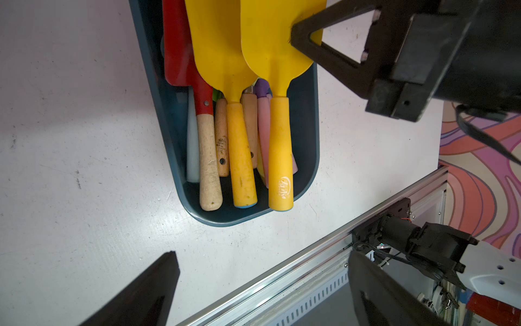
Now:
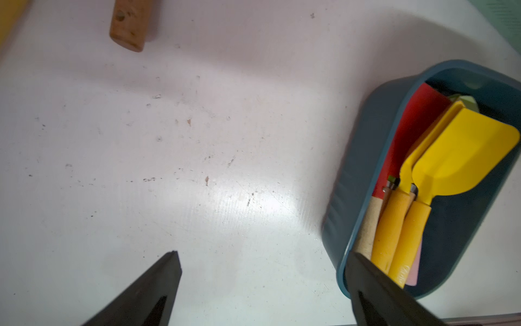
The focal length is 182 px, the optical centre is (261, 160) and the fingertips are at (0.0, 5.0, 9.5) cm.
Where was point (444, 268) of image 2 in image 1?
[308, 156]
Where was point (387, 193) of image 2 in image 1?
[212, 105]
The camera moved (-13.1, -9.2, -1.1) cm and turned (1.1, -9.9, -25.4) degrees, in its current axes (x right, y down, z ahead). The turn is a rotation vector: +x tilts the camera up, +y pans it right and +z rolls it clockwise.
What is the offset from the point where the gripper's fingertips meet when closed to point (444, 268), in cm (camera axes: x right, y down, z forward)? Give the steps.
Match in image 1: (308, 156)
Lens distortion: small
Without the rotation = (308, 156) rotated by (-1.1, 9.9, 25.4) degrees = (339, 188)
Shift in x = 339 − 444 = -105 px
Pixels from centre = 339 − 261 = 78 px
Depth = (focal length × move right − pixels from centre × move ahead) ÷ shift = (182 × (-13.1) − 78 × (-1.1)) ÷ (-105) = (-2384.2 − (-85.8)) ÷ (-105) = -2298.4 ÷ (-105) = 21.9 cm
Right of the camera ≈ 22.1 cm
Down from the camera ≈ 12.2 cm
From the fingertips = (right, down, depth) − fingertips = (22.1, 12.2, 21.9) − (0.0, 5.0, 9.5) = (22.1, 7.2, 12.4) cm
Between the fingers? no
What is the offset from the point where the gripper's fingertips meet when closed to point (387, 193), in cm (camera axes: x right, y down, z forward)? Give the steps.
Match in image 1: (212, 105)
Lens distortion: small
Without the rotation = (212, 105) rotated by (-1.1, 9.9, 25.4) degrees = (270, 101)
Shift in x = 270 − 387 = -117 px
Pixels from centre = 270 − 261 = 9 px
Depth = (focal length × move right − pixels from centre × move ahead) ÷ shift = (182 × (-13.1) − 9 × (-1.1)) ÷ (-117) = (-2384.2 − (-9.9)) ÷ (-117) = -2374.3 ÷ (-117) = 20.3 cm
Right of the camera ≈ 14.1 cm
Down from the camera ≈ 3.4 cm
From the fingertips = (right, down, depth) − fingertips = (14.1, 3.4, 20.3) − (0.0, 5.0, 9.5) = (14.1, -1.6, 10.8) cm
Between the fingers? no
